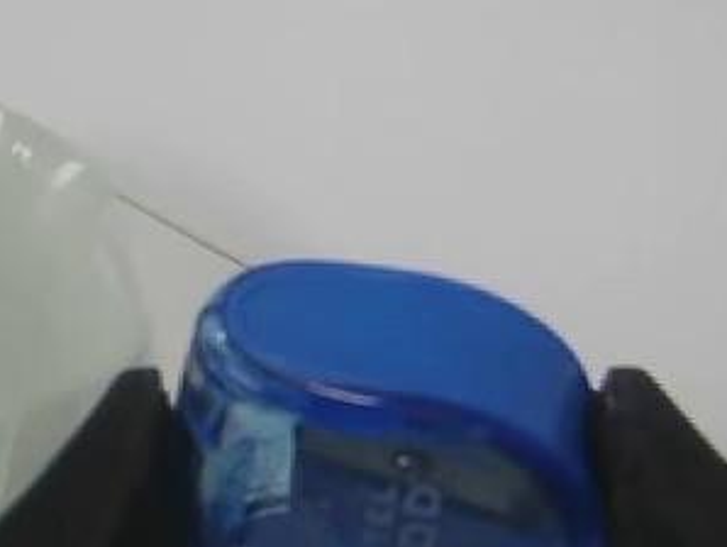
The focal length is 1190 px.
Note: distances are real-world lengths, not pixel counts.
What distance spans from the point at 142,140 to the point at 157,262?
7.2 cm

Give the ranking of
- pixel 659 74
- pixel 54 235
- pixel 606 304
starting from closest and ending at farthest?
pixel 54 235 < pixel 606 304 < pixel 659 74

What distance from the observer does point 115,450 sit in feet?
0.323

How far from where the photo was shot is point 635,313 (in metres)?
0.408

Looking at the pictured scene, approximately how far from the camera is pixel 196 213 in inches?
17.38

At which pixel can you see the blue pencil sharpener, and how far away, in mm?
[389, 452], 105 mm

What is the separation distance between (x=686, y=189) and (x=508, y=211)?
7.2 centimetres

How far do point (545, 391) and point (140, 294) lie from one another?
31.5cm

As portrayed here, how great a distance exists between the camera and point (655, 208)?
1.472ft

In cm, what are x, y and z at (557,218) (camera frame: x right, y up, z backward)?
(7.2, 2.0, -44.3)

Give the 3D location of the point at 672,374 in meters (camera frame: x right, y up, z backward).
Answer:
(0.099, -0.032, -0.388)

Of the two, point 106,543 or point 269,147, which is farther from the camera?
point 269,147

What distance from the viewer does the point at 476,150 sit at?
47.3 cm

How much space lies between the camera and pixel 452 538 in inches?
4.38

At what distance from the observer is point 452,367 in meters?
0.106

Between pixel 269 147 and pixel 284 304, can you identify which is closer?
pixel 284 304

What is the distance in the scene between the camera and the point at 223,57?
517 millimetres

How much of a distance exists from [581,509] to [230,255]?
326 mm
